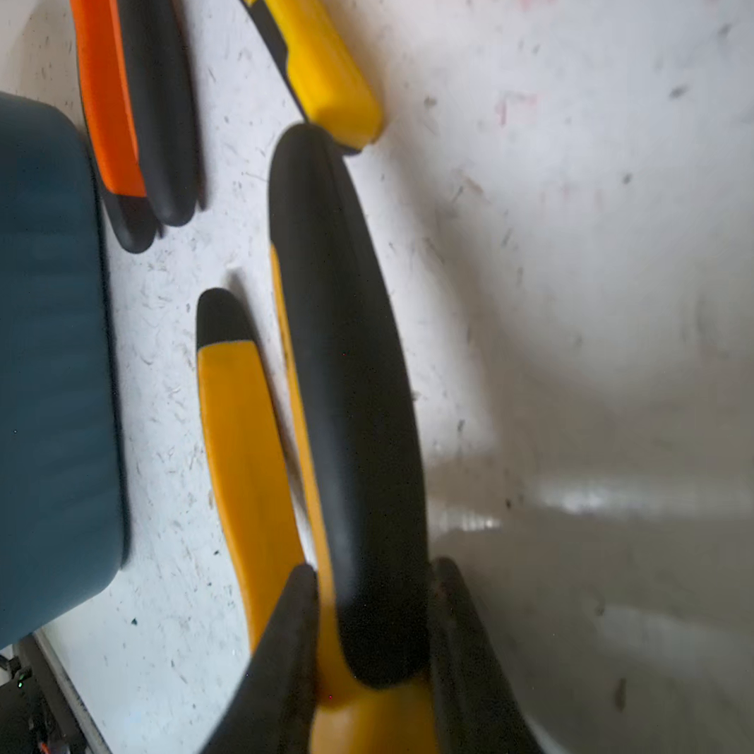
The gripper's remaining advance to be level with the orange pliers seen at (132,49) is 91 mm.
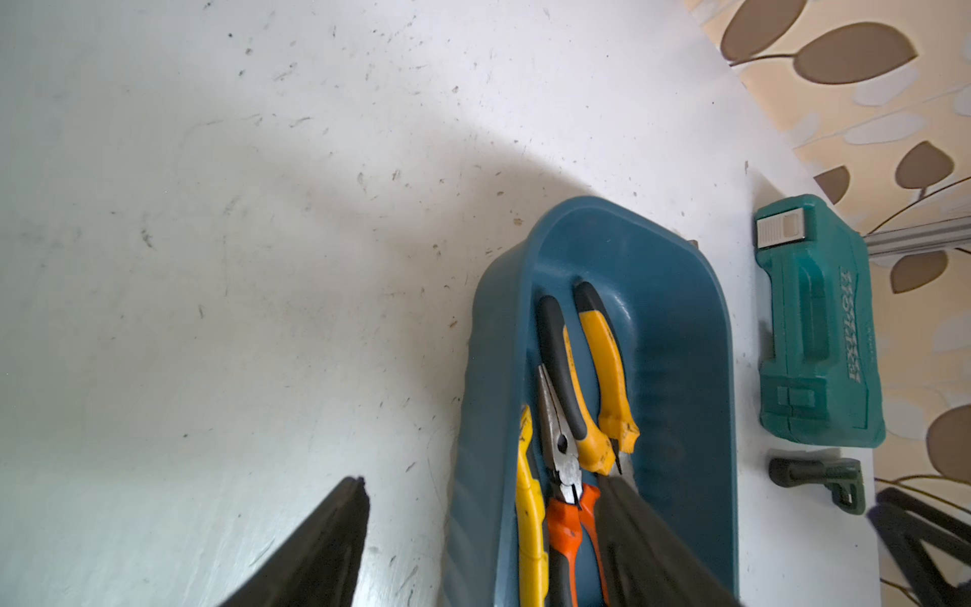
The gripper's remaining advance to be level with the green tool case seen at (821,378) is 192 mm.
